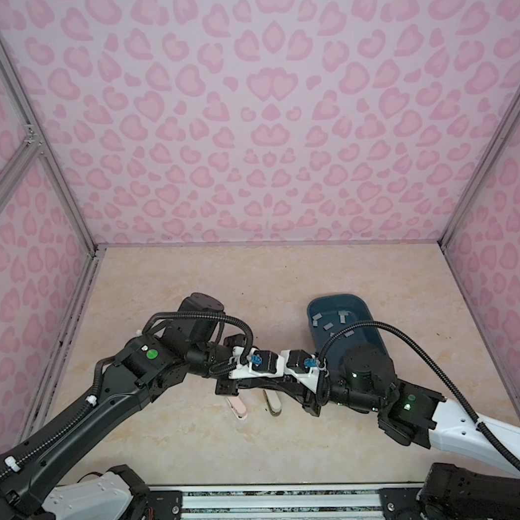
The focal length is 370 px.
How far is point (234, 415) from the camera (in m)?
0.868
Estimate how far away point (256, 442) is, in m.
0.842
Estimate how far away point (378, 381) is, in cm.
55.6
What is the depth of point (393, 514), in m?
0.739
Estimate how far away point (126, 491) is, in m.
0.626
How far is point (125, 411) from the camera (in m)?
0.481
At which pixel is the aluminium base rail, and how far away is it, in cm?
(407, 511), 74.1 cm
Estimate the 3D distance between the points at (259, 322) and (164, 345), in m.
0.522
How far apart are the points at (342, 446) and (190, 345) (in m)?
0.495
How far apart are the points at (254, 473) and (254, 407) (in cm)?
14.1
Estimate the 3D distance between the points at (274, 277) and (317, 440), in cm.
48.5
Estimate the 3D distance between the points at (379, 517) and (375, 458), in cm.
11.2
